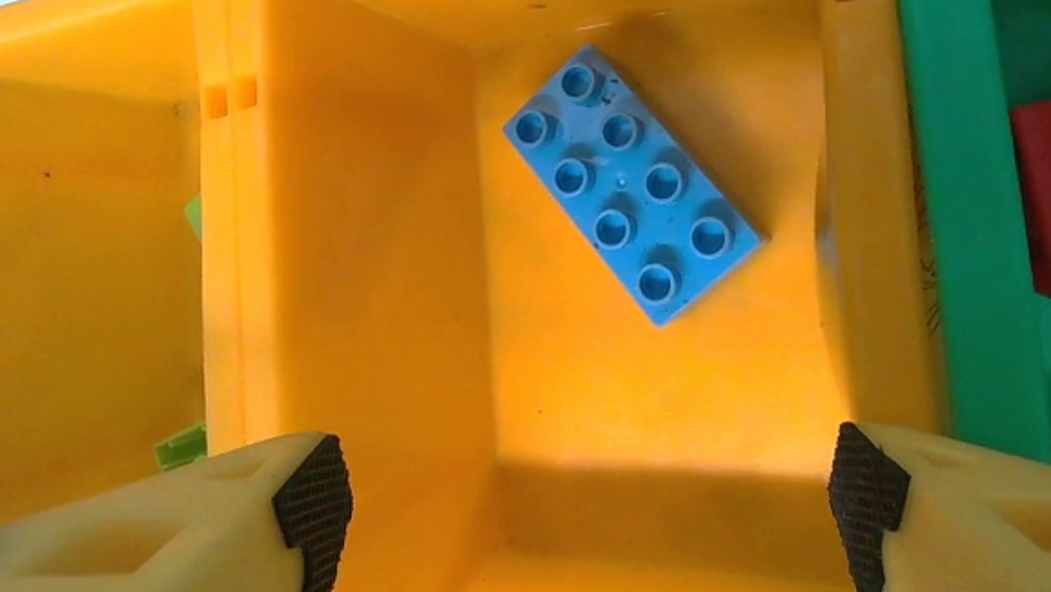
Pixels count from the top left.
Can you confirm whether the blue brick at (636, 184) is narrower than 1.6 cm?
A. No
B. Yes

A

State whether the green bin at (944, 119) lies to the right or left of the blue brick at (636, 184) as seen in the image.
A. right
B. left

A

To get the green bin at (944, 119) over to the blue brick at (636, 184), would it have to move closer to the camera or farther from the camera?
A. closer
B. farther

B

